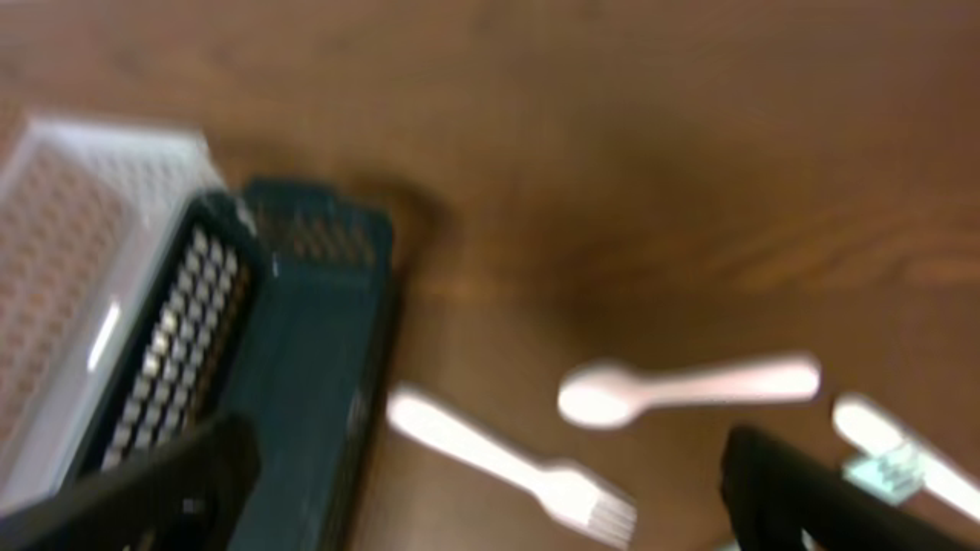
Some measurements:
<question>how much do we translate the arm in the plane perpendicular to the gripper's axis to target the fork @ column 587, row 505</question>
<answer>The sideways and vertical offset from the gripper's axis to the fork @ column 587, row 505 is 0.058m right and 0.172m down.</answer>
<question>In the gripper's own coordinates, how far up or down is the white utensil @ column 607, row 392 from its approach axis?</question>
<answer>In the gripper's frame, the vertical correction needed to align with the white utensil @ column 607, row 392 is 0.123m down.</answer>
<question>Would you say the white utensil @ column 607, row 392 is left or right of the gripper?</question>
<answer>With the gripper as reference, the white utensil @ column 607, row 392 sits to the right.</answer>
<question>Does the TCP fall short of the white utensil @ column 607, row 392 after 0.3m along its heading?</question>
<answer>No.</answer>
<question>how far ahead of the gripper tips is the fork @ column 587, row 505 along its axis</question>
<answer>Projected onto the approach axis, the distance from the fingertips to the fork @ column 587, row 505 comes to 0.135m.</answer>
